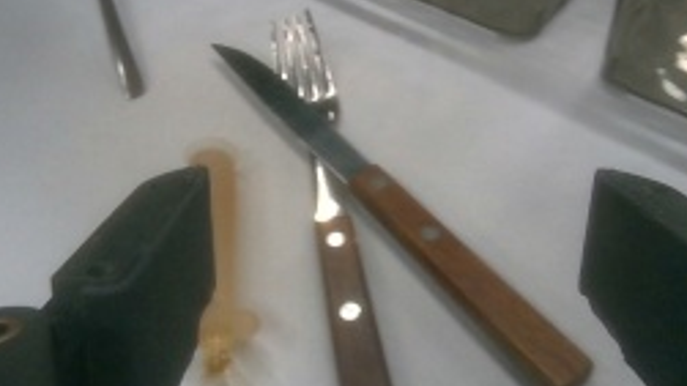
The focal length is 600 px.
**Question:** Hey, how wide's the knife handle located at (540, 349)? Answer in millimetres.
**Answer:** 14 mm.

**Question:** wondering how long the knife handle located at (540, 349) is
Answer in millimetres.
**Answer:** 96 mm.

